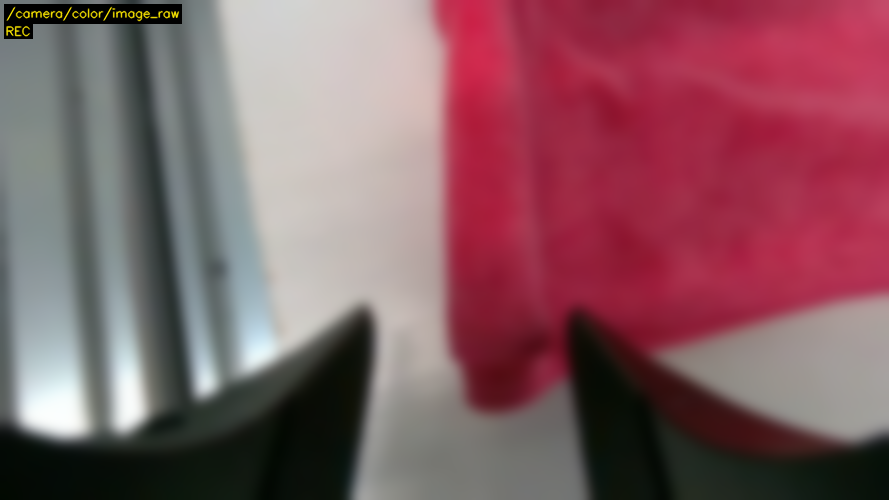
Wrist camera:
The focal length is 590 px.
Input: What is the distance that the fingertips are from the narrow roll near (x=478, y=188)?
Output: roughly 31 mm
